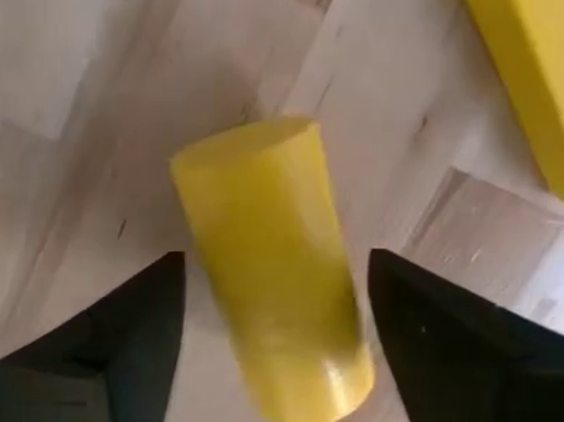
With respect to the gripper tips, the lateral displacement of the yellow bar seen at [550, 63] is 5.5 cm right.
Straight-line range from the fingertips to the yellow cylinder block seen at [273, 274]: 2.5 cm.
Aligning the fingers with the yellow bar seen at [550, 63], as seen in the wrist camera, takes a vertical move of 4.7 cm up.
